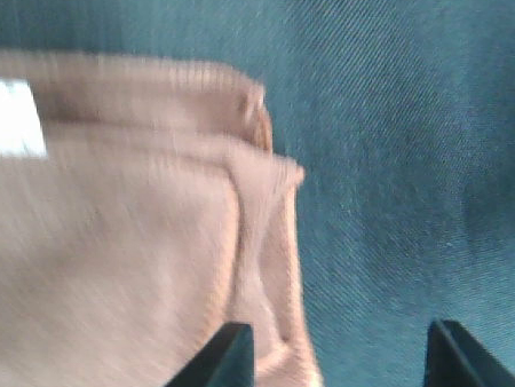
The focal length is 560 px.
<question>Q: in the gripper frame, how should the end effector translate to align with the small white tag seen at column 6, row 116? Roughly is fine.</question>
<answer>Left by 10 cm / up by 4 cm</answer>
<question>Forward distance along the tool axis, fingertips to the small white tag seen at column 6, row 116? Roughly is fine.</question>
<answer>Approx. 7 cm</answer>
